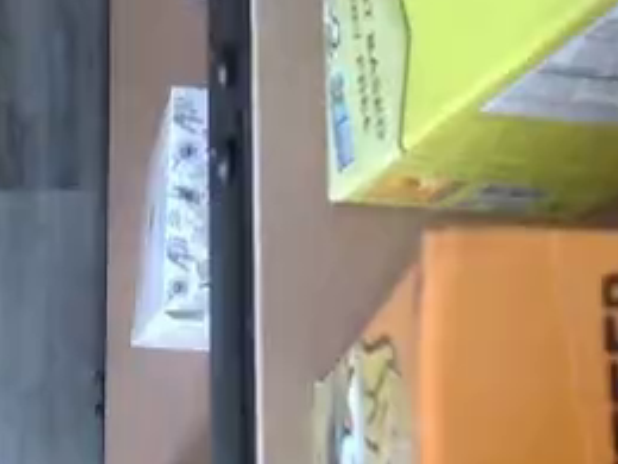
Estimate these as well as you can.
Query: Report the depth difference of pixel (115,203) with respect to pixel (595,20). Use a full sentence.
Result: The additional distance from the camera to pixel (115,203), beyond pixel (595,20), is 76.0 cm.
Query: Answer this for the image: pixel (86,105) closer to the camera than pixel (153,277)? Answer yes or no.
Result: no
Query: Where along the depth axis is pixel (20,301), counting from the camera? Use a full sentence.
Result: Pixel (20,301) sits 97.3 cm from the camera.
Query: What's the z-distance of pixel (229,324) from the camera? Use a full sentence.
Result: Pixel (229,324) is at a depth of 30.3 cm.
